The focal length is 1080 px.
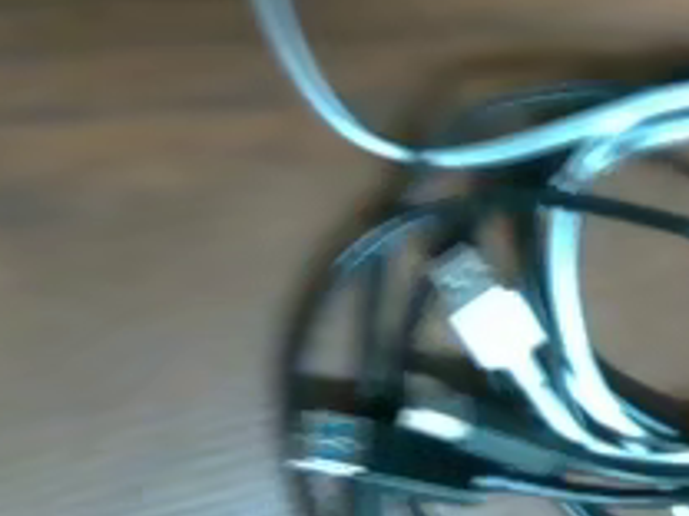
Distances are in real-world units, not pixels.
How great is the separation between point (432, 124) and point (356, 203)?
26 millimetres

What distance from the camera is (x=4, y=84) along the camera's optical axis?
9.51 inches

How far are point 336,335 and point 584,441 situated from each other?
0.200 feet

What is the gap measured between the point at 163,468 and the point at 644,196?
129mm

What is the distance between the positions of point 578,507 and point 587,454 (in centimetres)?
1.9

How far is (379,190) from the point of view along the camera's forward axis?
0.250m

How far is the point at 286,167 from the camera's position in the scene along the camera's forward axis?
9.76 inches

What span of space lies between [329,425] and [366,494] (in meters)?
0.019

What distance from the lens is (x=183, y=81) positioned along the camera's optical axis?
24.6cm

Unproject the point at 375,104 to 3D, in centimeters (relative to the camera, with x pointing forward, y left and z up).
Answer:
(25.1, -0.8, 3.6)

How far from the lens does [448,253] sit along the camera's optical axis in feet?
0.814

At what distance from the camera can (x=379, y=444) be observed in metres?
0.234

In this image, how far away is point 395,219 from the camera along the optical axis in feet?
0.807

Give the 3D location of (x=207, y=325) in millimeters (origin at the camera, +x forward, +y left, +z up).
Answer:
(244, 30, -15)

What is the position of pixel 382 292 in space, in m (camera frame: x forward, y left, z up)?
(0.249, -0.009, -0.008)

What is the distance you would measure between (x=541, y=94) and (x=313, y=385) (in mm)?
87

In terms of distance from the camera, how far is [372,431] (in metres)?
0.234

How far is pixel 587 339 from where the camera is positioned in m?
0.236
